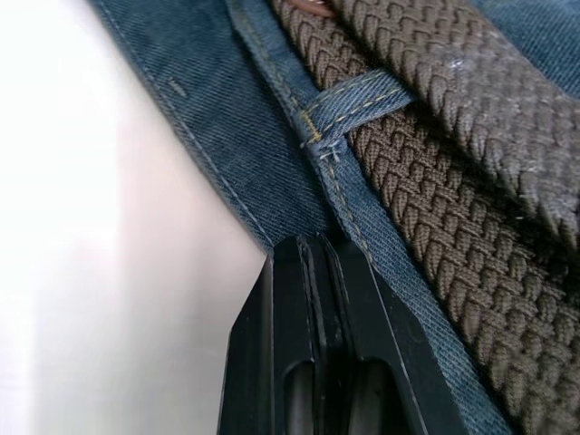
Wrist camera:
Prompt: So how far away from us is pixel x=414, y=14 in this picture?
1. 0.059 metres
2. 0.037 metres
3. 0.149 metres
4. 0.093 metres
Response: 4

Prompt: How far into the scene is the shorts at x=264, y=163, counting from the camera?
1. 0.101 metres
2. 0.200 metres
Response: 1

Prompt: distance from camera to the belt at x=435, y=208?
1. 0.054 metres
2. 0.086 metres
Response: 2

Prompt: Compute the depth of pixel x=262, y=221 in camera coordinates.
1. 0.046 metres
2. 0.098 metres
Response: 2

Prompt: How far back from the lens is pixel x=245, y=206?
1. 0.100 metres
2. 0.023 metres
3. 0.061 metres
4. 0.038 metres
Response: 1

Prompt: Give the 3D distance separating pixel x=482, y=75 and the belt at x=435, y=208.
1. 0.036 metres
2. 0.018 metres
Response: 1

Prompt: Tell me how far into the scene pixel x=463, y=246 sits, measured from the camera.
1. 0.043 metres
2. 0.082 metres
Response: 2

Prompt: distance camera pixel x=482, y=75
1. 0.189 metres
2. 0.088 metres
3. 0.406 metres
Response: 2

